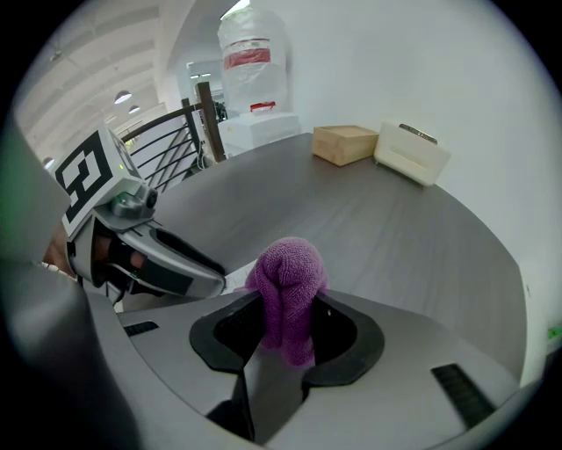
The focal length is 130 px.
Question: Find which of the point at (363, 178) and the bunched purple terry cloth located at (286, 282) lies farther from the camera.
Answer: The point at (363, 178) sits farther back.

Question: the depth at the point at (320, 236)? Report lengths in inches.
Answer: I'd estimate 7.6 inches.

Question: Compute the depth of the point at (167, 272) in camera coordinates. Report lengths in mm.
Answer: Maybe 82 millimeters.

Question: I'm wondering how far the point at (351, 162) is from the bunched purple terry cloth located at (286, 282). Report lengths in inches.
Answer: Just about 15.6 inches.

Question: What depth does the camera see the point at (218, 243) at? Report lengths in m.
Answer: Estimated at 0.191 meters.

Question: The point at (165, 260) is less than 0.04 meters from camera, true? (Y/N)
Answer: N

